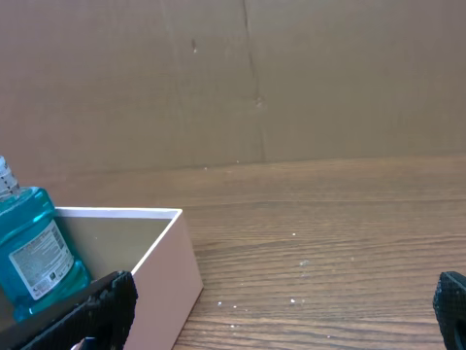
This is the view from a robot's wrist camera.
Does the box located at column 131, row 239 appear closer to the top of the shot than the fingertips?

Yes.

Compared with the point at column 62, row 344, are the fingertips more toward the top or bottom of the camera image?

Top.

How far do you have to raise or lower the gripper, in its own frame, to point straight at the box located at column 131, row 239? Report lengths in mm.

Down by 133mm.

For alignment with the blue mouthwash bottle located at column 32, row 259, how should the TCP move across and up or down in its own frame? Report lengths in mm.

Left by 233mm and down by 123mm.

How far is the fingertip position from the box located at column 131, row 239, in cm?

29.2cm.

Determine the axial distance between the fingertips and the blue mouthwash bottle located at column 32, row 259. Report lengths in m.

0.159m.

